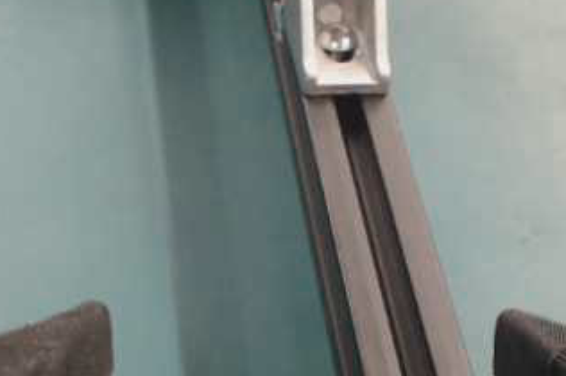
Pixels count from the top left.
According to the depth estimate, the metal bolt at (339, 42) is 0.242 metres from the camera.
